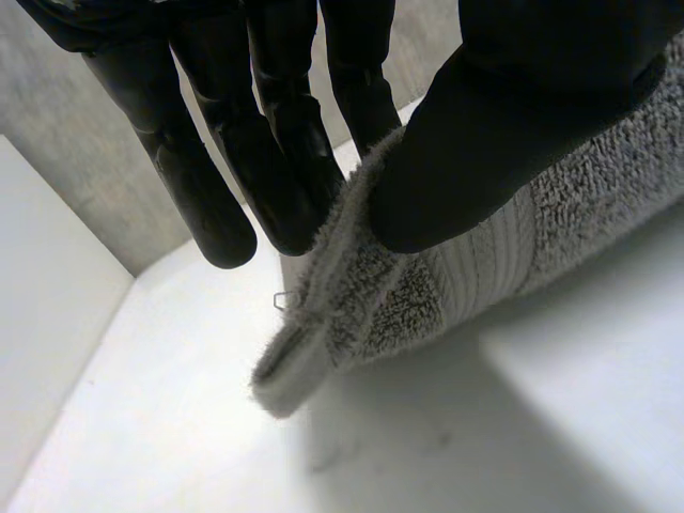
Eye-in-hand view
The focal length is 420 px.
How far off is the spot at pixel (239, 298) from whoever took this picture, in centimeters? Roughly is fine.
40 cm

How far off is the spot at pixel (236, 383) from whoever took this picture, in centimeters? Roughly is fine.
29 cm

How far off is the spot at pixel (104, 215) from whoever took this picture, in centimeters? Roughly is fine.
67 cm

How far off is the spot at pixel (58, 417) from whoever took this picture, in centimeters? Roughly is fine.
40 cm

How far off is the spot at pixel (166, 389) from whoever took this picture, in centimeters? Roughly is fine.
33 cm

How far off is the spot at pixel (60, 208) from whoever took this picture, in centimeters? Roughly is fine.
62 cm

